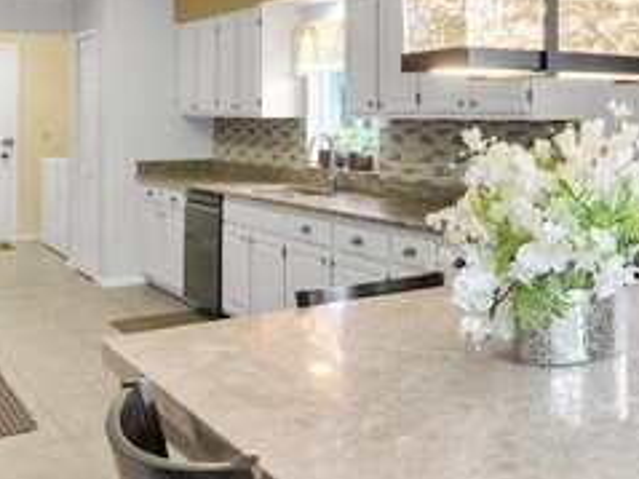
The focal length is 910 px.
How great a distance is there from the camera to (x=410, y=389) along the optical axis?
5.22 ft

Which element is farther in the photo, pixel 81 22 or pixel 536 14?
pixel 81 22

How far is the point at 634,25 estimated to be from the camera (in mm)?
1869

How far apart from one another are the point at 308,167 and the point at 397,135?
1.18 meters

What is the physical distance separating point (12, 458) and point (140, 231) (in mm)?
3952

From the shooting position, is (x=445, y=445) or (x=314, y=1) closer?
(x=445, y=445)

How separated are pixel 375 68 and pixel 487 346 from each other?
341 cm

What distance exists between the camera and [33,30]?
8372mm

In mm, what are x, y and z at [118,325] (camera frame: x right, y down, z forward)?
(-1291, 577, 6410)

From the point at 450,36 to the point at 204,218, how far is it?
4767 millimetres

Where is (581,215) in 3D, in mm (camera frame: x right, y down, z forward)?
(470, -43, 1573)

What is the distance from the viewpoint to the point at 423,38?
6.29ft

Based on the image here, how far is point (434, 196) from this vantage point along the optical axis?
5268 millimetres

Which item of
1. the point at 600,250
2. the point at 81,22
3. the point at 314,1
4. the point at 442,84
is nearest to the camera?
the point at 600,250

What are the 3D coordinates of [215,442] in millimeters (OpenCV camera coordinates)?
(-153, 315, 1451)

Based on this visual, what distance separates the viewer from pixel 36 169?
10496 millimetres

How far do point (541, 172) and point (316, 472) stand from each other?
2.31ft

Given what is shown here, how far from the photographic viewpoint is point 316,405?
60.0 inches

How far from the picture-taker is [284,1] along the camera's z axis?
6.27m

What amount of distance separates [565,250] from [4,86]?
9.51 meters

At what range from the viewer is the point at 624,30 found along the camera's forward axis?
186 centimetres

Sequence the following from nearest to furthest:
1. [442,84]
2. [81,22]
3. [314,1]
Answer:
1. [442,84]
2. [314,1]
3. [81,22]

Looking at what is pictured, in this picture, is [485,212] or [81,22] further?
[81,22]
